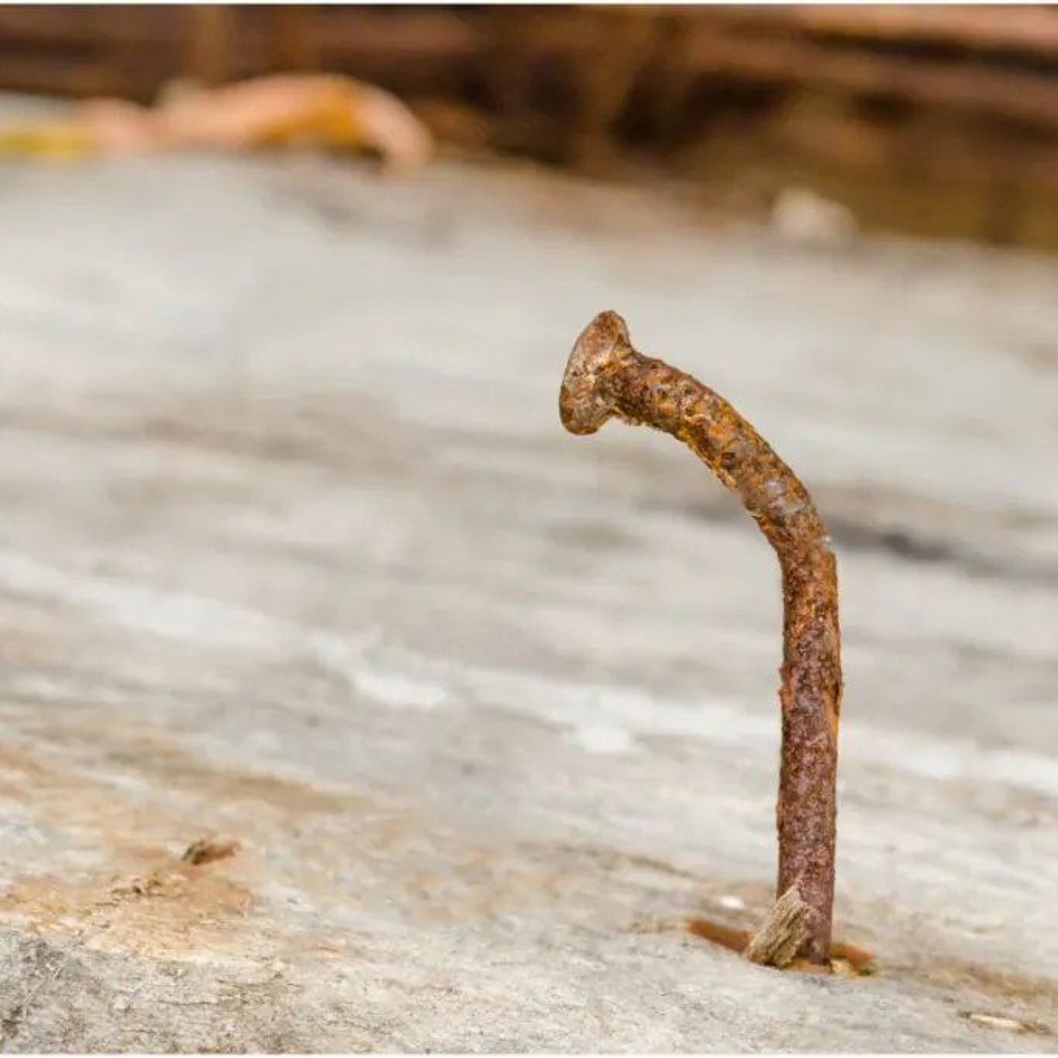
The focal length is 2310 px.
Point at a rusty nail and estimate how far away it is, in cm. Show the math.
Location: (804, 584)
Endpoints: (614, 313), (827, 954)
Size in pixels = sqrt((827 - 614)**2 + (954 - 313)**2) = 675 px
Physical size ~ 4.8 cm
Distance from the camera = focal length * physical size / size in pixels = 2310 * 4.8 / 675 = 16.4 cm
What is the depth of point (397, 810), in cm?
18.5
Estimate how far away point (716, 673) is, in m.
0.214
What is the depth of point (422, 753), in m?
0.195
